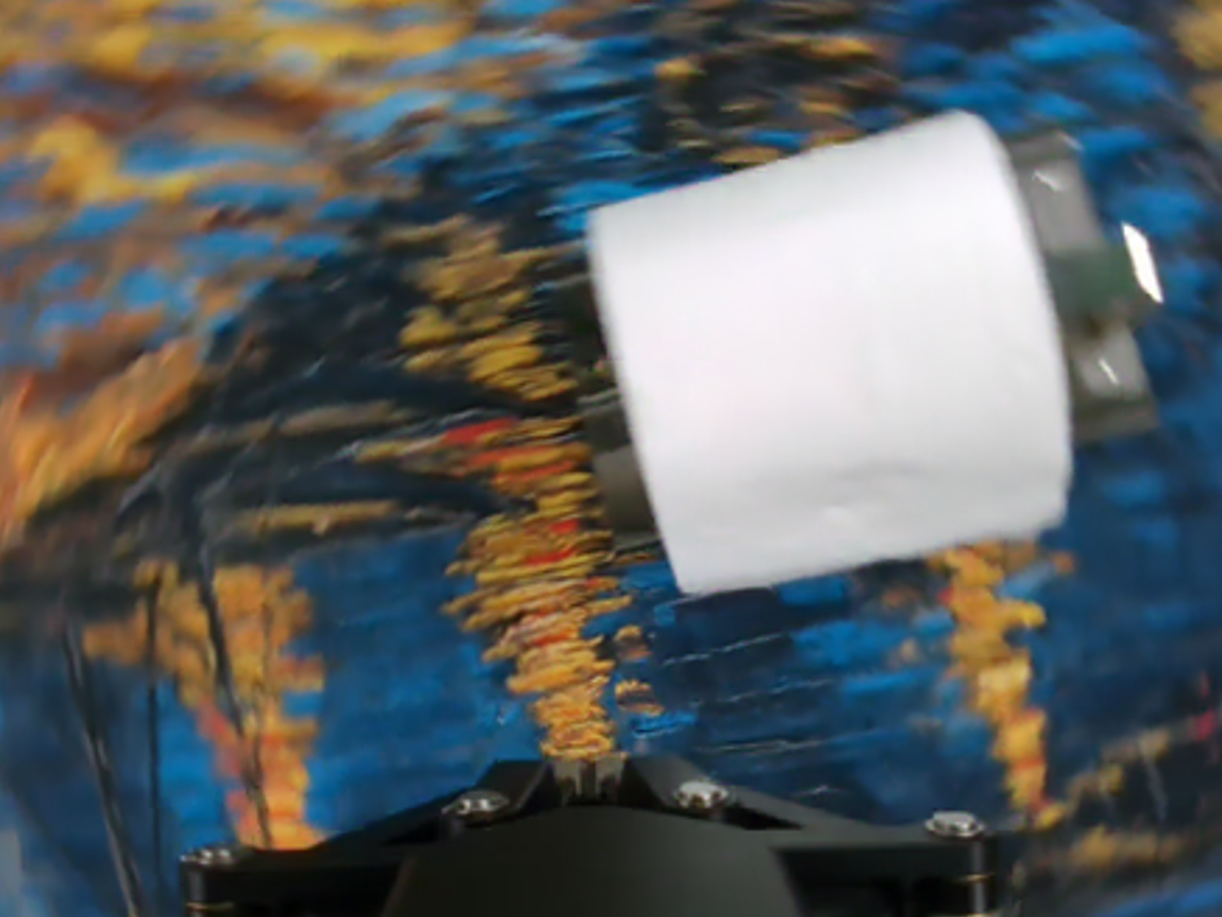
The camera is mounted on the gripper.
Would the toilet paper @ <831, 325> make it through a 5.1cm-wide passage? no
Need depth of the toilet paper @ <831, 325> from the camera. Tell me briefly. Seen from the camera, the toilet paper @ <831, 325> lies at a depth of 32cm.
